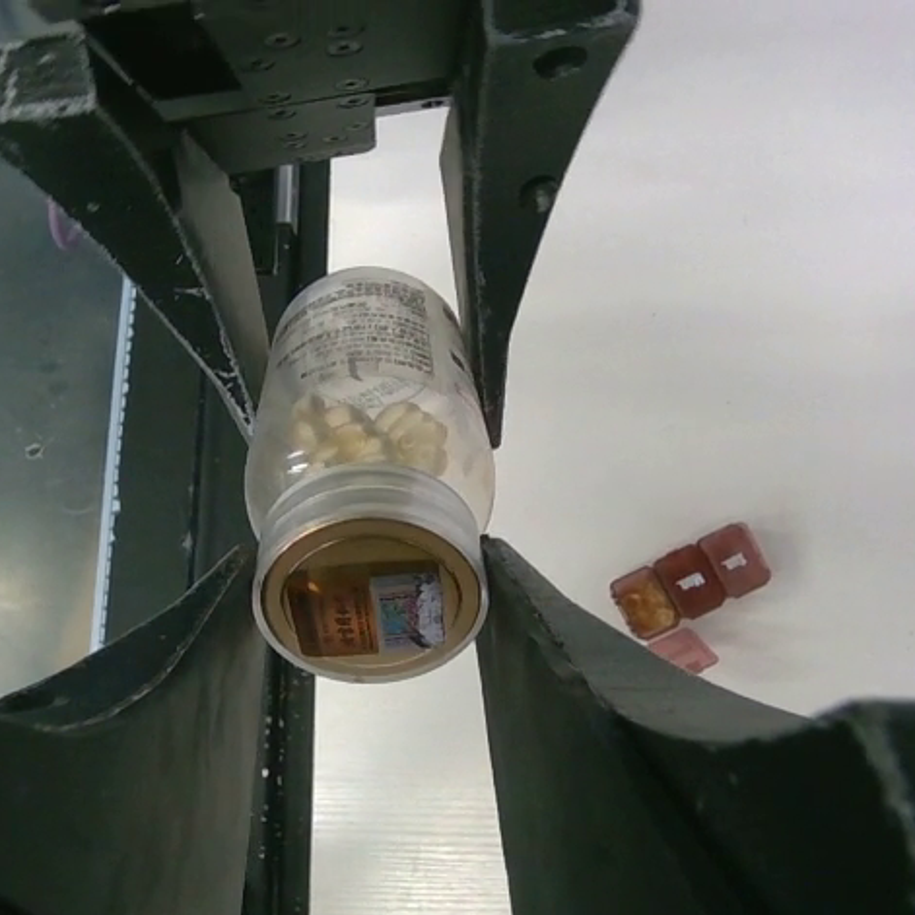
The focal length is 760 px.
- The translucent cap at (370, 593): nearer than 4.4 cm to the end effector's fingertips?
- Yes
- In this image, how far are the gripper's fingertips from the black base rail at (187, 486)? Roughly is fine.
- 40 cm
